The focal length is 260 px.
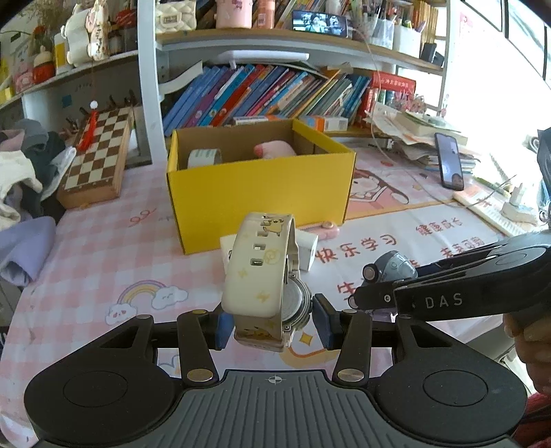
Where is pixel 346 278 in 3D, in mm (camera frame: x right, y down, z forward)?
(86, 50, 303)

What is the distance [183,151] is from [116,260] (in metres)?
0.23

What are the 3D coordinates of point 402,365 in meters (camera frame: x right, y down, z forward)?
(0.035, 0.036, 0.060)

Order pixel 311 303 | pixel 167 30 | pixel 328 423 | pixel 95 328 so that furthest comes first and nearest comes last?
pixel 167 30
pixel 95 328
pixel 311 303
pixel 328 423

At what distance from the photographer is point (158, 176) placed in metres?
0.52

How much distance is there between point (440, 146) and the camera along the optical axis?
1.822ft

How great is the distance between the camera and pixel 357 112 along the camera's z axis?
75.2cm

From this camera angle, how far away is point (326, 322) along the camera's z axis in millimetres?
104

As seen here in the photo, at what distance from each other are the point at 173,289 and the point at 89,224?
254 mm

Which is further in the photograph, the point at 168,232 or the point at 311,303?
the point at 168,232

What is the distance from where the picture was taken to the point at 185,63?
66.6 centimetres

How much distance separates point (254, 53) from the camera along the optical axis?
475mm

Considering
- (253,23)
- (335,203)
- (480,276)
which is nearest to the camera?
(480,276)

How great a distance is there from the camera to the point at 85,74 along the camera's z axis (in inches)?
22.22

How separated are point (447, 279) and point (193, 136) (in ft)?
1.48

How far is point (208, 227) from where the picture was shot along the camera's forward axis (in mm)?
313

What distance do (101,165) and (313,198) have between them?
1.417 feet

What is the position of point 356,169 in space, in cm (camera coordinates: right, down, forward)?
(18.8, -16.1, 57.4)

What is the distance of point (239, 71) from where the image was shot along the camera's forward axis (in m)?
0.58

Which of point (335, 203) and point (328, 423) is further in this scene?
point (335, 203)

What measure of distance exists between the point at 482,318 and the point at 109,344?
1.208ft

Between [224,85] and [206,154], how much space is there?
33.3 cm
